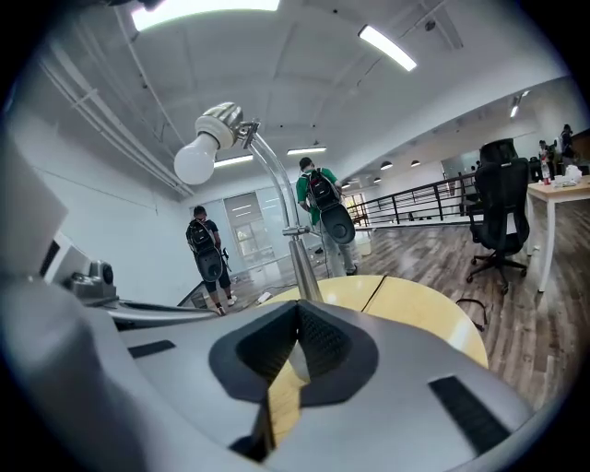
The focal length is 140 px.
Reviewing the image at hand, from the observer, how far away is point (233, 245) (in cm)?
416.7

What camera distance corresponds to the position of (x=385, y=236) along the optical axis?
3.209m

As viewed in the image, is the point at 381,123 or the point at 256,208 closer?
the point at 381,123

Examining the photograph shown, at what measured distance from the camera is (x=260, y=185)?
4.464 meters

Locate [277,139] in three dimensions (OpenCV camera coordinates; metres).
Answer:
(-0.583, -2.873, 3.851)

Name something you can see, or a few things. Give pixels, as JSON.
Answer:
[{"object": "white bulb", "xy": [197, 162]}]

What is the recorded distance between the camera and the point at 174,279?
2382mm

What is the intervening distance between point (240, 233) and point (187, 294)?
2301 mm

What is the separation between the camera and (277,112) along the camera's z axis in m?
2.924

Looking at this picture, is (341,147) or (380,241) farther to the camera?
(341,147)

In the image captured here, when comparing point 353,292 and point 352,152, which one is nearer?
point 353,292

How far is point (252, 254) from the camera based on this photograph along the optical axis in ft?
14.215

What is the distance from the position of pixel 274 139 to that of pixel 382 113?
3176mm

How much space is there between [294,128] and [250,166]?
189.4 centimetres

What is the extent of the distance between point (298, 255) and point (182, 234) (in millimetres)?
4556

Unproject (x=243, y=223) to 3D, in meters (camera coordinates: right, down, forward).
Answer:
(-1.671, -0.267, 4.311)

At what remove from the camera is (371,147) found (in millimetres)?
3486

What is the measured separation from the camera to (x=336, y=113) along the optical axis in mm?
3278
